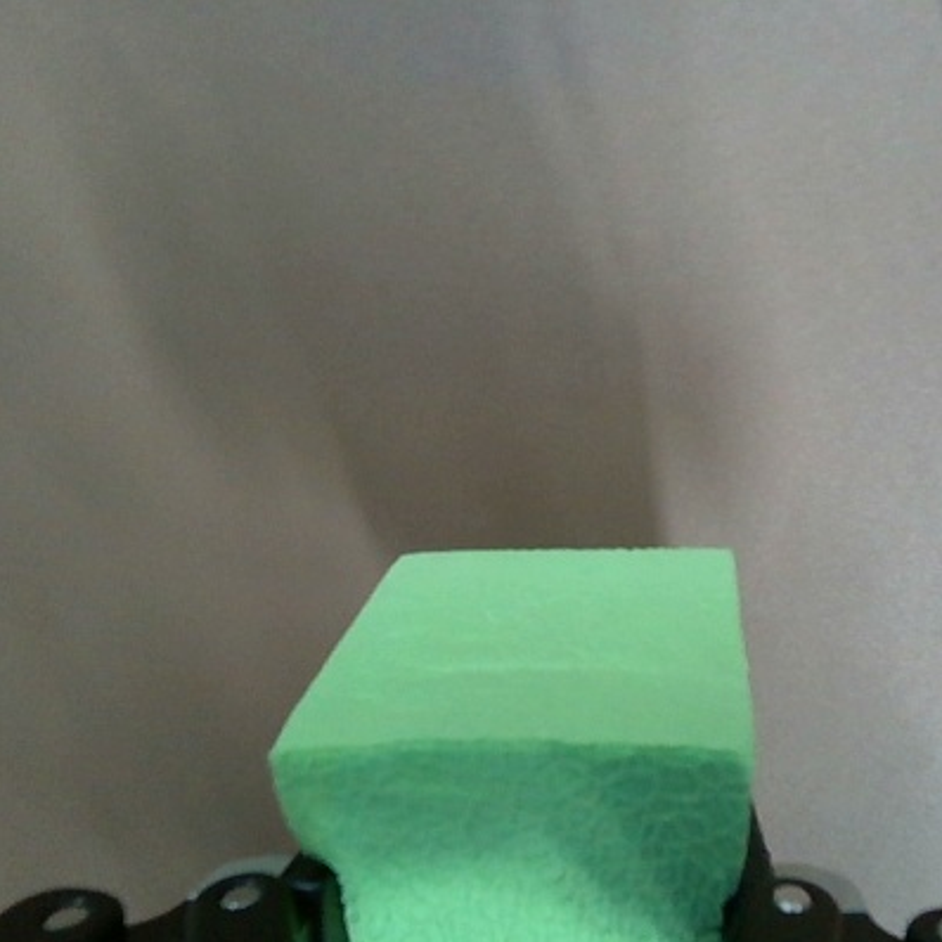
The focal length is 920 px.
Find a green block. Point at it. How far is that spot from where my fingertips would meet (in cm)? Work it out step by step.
Where the fingertips would meet: pixel (553, 847), depth ≈ 16.4 cm
Green block: pixel (512, 760), depth ≈ 10.8 cm
Forward = object depth - fingertip depth = 10.8 - 16.4 = -5.6 cm
Right of the fingertips ≈ -0.1 cm
Down from the fingertips ≈ -3.2 cm
Straight-line distance = √(forward² + right² + down²) = √((-5.6)² + (-0.1)² + (-3.2)²) = 6.5 cm
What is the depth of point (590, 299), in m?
0.208
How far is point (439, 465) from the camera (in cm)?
22.5
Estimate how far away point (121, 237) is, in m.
0.221
